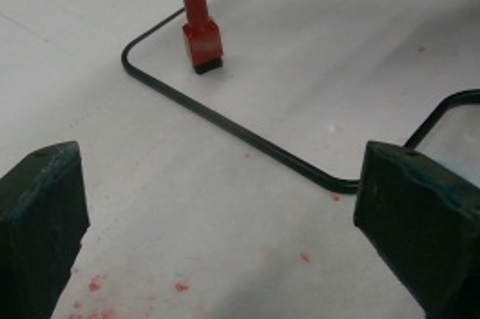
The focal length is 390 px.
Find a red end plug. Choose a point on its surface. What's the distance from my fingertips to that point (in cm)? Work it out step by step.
Where the fingertips would meet: at (218, 175), depth ≈ 10.8 cm
Red end plug: at (200, 29), depth ≈ 18.7 cm
Forward = object depth - fingertip depth = 18.7 - 10.8 = 7.9 cm
Right of the fingertips ≈ -0.5 cm
Down from the fingertips ≈ -7.3 cm
Distance = √(forward² + right² + down²) = √(7.9² + (-0.5)² + (-7.3)²) = 10.8 cm
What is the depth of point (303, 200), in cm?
15.5
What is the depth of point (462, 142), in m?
0.161
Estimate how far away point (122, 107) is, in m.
0.202
